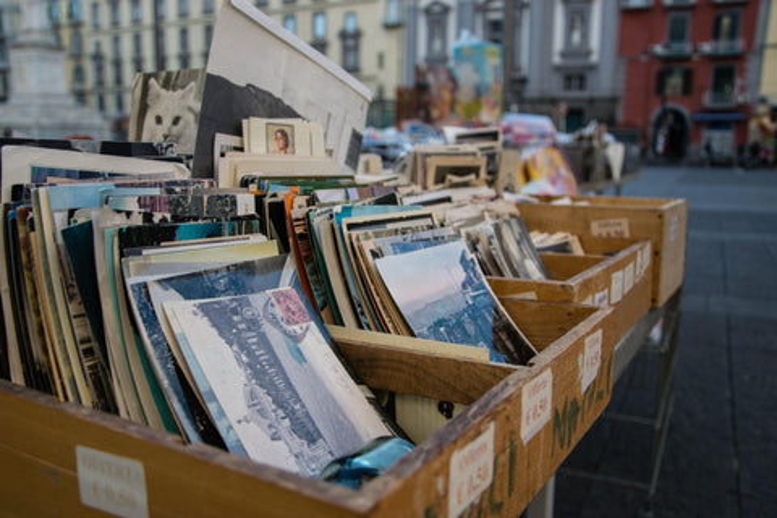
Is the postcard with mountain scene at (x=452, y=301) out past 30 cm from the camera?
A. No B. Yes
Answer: B.
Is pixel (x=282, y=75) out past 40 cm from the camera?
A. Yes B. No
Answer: A.
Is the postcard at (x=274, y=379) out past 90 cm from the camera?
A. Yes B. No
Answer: B.
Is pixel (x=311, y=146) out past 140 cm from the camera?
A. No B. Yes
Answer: A.
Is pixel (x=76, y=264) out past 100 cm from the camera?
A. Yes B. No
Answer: B.
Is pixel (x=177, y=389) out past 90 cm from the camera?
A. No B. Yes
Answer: A.
